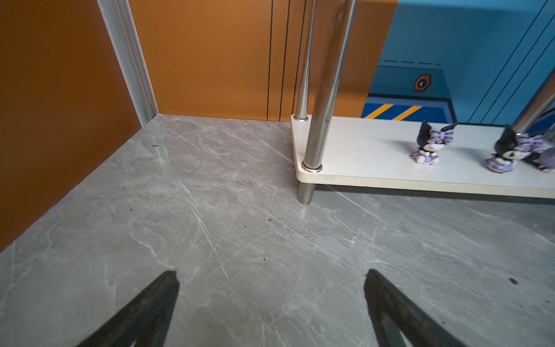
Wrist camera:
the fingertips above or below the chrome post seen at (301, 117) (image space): Below
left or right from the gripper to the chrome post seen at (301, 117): Right
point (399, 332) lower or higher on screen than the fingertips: Lower
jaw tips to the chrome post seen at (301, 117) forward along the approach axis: 34.1 cm
